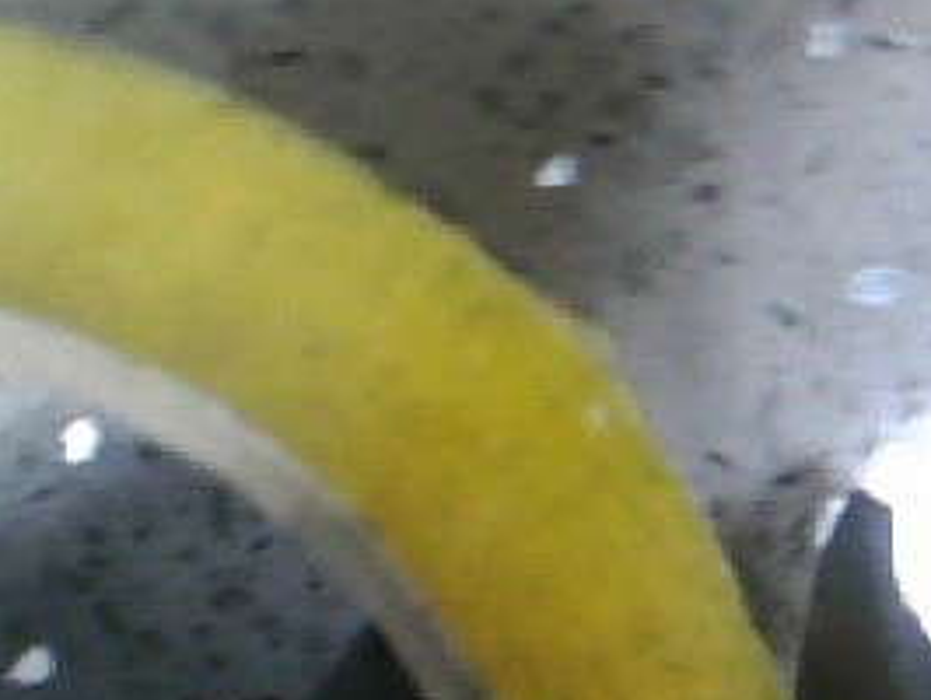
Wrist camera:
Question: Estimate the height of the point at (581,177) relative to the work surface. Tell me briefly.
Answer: Measured up from the work surface, the point at (581,177) is at 0.0 cm.

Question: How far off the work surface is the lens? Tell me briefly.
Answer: The lens's height over the work surface is 13.9 cm.

